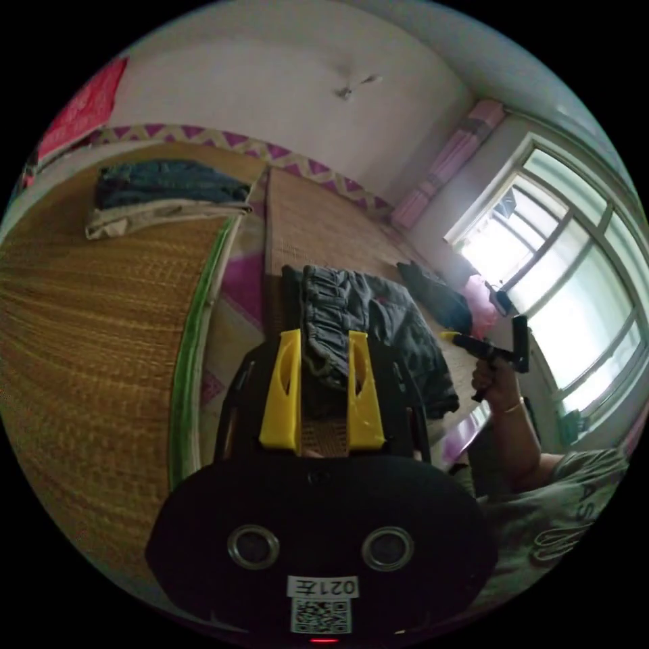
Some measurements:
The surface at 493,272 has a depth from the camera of 1.3 meters.
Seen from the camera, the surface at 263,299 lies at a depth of 0.3 meters.
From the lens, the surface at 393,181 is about 1.7 meters away.
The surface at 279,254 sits 0.4 meters from the camera.
